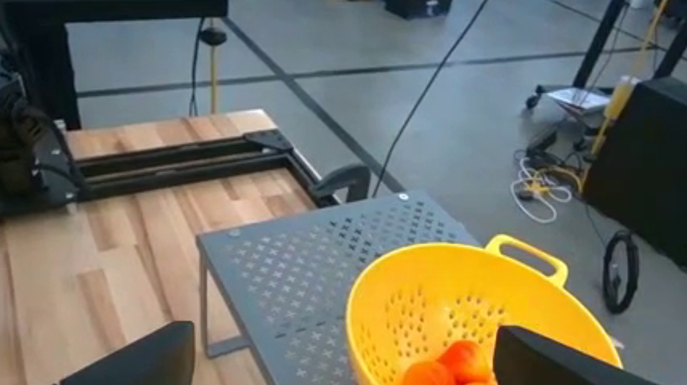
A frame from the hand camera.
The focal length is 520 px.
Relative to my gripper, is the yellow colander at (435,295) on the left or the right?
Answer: Looks like right.
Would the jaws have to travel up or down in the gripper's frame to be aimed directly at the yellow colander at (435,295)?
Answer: You'd move down.
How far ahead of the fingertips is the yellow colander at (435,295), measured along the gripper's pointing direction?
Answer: About 22.5 centimeters along the axis.
